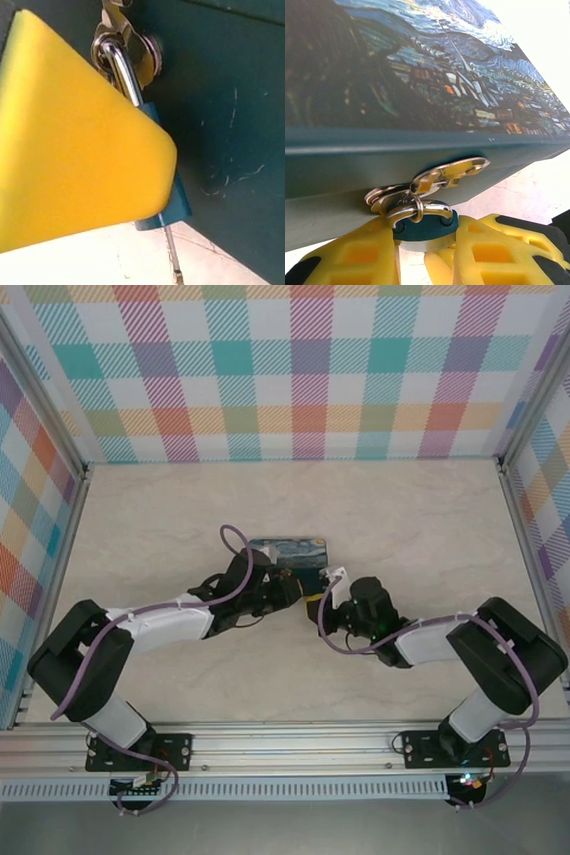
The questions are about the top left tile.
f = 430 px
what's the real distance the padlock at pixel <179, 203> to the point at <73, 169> 2.8 centimetres.
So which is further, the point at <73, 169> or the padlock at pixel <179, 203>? The padlock at pixel <179, 203>.
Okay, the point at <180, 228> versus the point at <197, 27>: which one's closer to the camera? The point at <197, 27>.
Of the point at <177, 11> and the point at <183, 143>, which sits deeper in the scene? The point at <183, 143>.
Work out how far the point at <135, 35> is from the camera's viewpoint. 9.1 centimetres.
